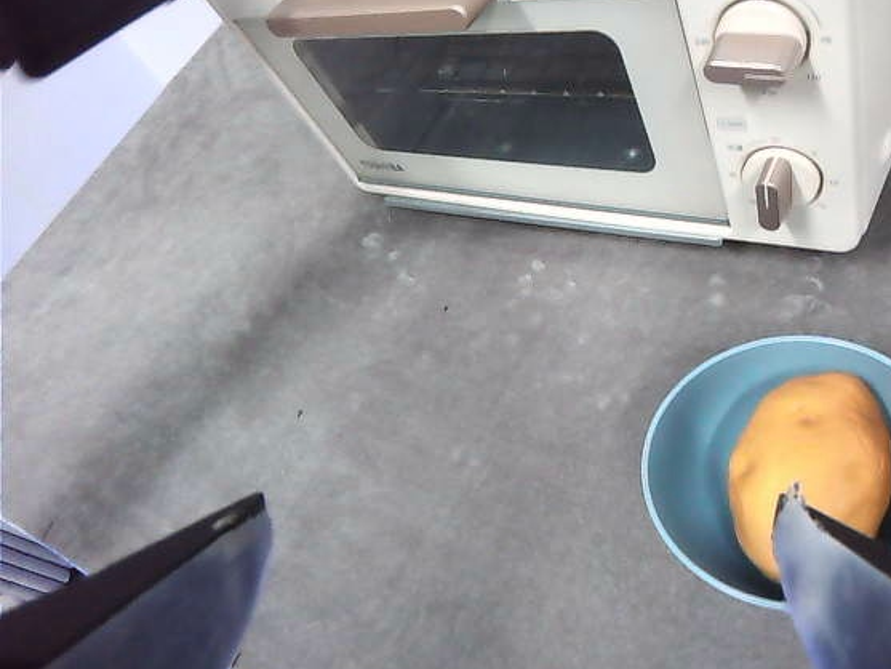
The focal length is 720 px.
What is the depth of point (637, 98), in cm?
34.1
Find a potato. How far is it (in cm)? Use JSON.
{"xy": [811, 450], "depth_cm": 28.9}
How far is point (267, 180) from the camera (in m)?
0.669
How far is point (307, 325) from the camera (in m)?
0.539
